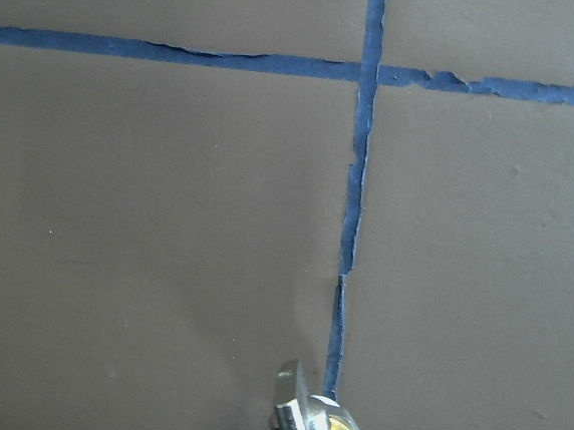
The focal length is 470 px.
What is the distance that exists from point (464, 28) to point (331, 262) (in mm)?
138

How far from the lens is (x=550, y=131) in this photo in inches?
9.49

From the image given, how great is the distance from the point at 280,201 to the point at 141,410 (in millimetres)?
130

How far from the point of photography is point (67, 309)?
24.1 cm

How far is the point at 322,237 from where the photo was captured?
241 mm

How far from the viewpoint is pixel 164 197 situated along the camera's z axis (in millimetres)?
242

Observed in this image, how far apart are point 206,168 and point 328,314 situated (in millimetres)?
98

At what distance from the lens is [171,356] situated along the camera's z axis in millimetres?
240

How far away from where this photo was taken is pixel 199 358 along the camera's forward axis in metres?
0.24

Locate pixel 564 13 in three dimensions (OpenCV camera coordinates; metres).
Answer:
(0.143, -0.104, 0.242)

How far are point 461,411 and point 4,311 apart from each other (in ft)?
0.79

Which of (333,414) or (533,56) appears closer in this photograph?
(333,414)

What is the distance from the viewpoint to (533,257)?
240mm

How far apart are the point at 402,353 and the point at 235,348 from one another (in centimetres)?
8.6

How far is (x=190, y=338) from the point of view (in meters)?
0.24

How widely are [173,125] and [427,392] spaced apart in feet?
0.62

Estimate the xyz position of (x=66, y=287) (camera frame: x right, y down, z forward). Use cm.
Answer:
(-11.5, 3.8, 24.1)

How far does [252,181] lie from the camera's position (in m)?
0.24

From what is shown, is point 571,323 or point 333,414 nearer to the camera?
point 333,414

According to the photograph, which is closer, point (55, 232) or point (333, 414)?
point (333, 414)

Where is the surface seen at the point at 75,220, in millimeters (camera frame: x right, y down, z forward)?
(-110, 3, 242)
